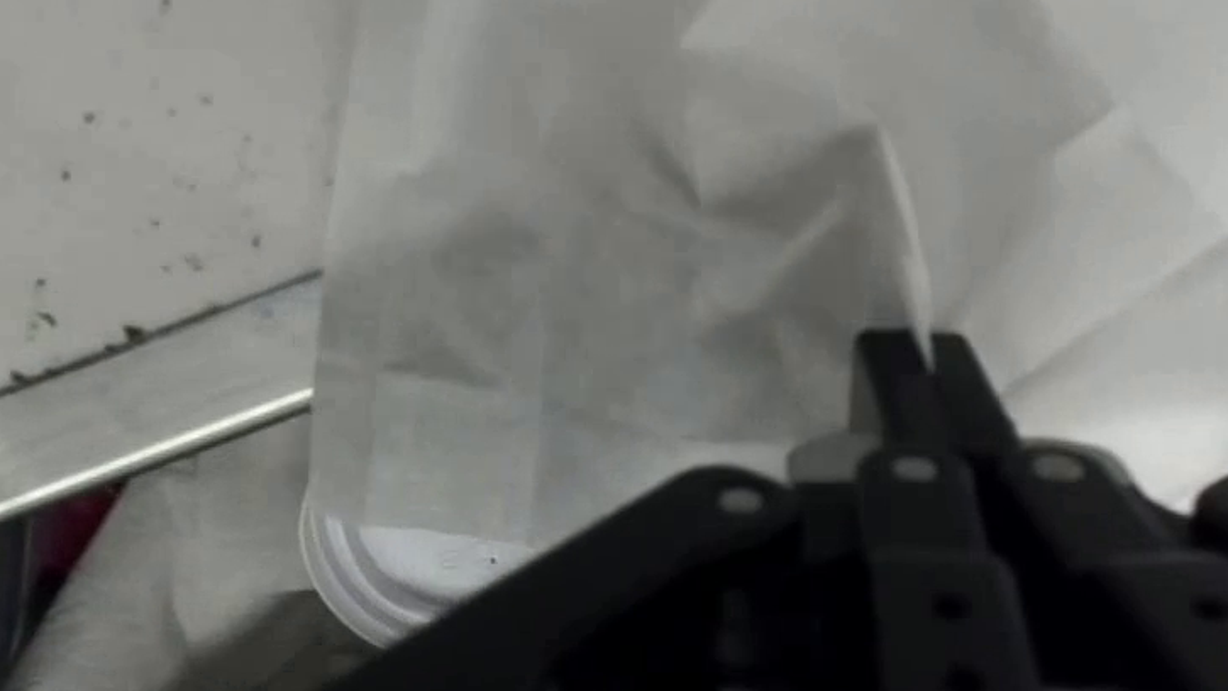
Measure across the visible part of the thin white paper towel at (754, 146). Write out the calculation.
True span ≈ 12.1 cm
Edges: (347, 99), (1193, 198)
Span in the image = √((1193 - 347)² + (198 - 99)²) = 852 px
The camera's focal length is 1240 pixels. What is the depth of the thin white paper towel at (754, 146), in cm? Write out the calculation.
Depth = focal length × true span / span in the image = 1240 × 12.1 / 852 = 17.6 cm
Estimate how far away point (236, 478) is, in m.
0.410
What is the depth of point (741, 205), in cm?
17.4
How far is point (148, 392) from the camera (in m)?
0.185
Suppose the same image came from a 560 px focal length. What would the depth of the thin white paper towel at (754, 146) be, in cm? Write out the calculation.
Depth = focal length × true span / span in the image = 560 × 12.1 / 852 = 8.0 cm
